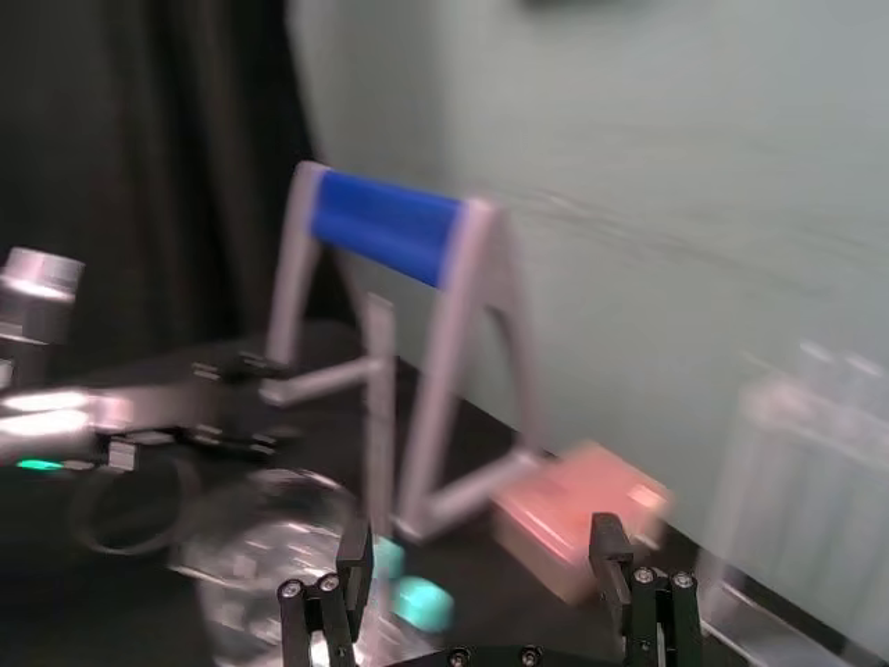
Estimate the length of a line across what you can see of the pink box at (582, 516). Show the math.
True size ~ 12.5 cm
Opposite edges: (520, 560), (643, 474)
Apparent size = sqrt((643 - 520)**2 + (560 - 474)**2) = 150 px
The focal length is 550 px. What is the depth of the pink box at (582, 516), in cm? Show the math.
Depth = focal length * true size / apparent size = 550 * 12.5 / 150 = 45.8 cm
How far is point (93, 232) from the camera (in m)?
1.090
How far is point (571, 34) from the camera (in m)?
0.728
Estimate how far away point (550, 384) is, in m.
0.938
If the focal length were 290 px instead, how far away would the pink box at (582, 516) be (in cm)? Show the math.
Depth = focal length * true size / apparent size = 290 * 12.5 / 150 = 24.2 cm
